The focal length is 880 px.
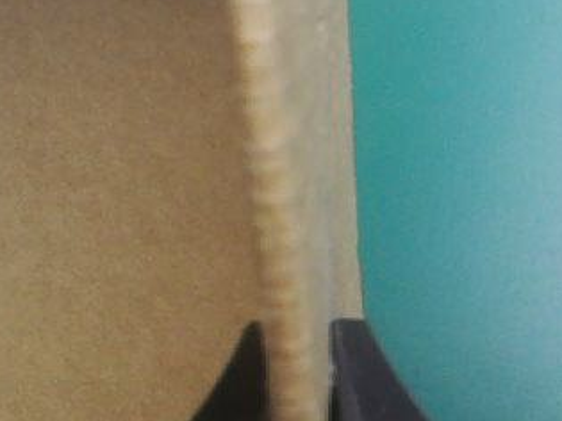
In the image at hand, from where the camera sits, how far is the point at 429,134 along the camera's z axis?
445 mm

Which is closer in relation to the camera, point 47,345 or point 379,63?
point 47,345

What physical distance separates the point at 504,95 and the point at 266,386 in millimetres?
366

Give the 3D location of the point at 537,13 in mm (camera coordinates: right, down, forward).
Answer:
(134, -103, 452)

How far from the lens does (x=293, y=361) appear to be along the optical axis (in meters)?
0.094

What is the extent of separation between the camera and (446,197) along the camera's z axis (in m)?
0.427

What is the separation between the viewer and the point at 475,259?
0.410 metres

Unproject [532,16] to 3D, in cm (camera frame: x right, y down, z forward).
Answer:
(13.1, -10.1, 45.3)

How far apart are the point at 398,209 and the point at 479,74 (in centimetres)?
8.4

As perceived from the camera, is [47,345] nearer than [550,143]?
Yes

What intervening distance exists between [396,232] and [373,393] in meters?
0.334

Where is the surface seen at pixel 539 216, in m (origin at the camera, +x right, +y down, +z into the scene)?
(0.120, 0.003, 0.408)

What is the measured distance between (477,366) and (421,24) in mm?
190

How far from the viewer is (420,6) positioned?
48.0cm

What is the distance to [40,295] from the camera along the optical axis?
20.0 cm

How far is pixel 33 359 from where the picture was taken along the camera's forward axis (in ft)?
0.669

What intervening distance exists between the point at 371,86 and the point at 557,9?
10.3 centimetres

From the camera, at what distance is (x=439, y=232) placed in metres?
0.421

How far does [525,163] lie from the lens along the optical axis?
0.420 m
